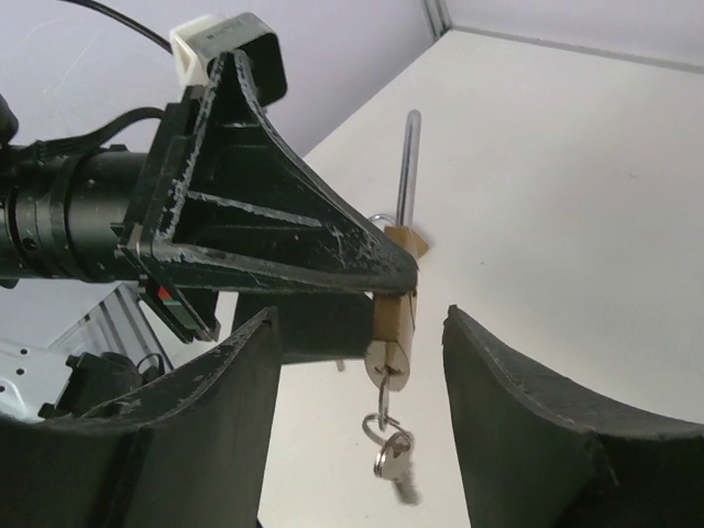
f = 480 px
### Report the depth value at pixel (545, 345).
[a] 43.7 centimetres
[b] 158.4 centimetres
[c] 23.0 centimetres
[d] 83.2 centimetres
a

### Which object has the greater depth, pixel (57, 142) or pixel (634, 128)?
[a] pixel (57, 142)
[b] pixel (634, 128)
b

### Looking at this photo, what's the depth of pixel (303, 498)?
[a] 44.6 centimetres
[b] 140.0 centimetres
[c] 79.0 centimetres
a

